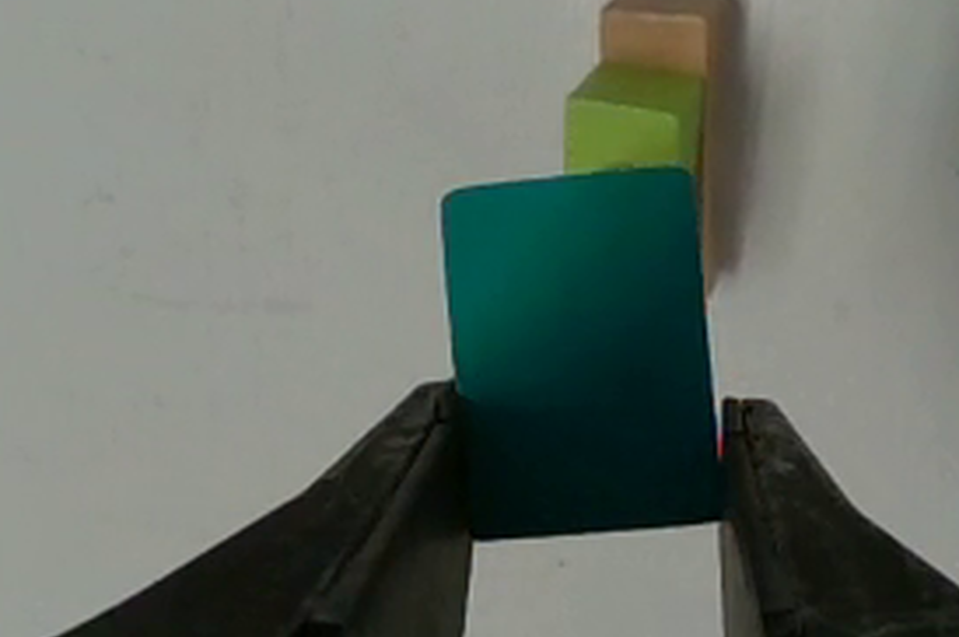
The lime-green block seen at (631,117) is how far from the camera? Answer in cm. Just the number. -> 29.1
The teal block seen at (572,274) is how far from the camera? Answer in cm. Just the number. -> 14.2
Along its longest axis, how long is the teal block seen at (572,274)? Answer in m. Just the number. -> 0.037
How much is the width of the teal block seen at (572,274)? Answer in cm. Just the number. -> 2.6
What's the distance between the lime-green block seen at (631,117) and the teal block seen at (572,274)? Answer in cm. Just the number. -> 15.3
